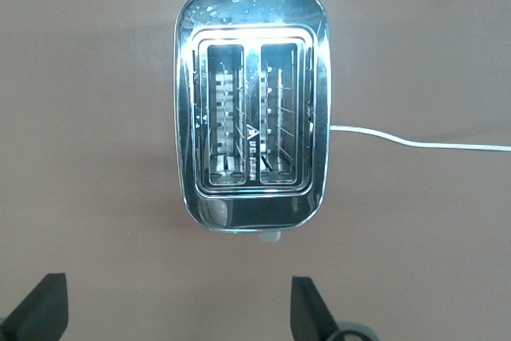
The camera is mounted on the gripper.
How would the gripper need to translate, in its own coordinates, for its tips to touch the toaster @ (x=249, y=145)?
Right by 5.5 cm, up by 3.5 cm and forward by 22.9 cm
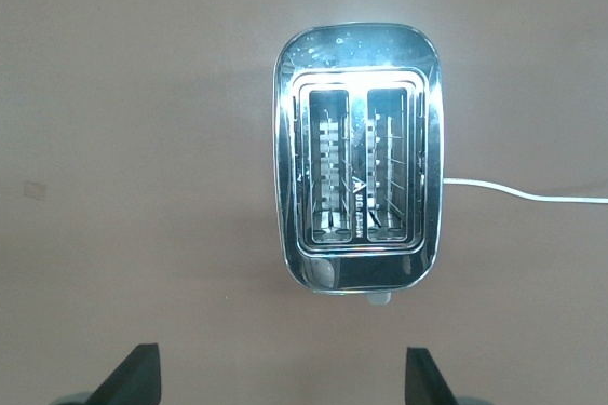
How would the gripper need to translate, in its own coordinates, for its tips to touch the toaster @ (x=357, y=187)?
Right by 5.3 cm, up by 4.9 cm and forward by 23.2 cm
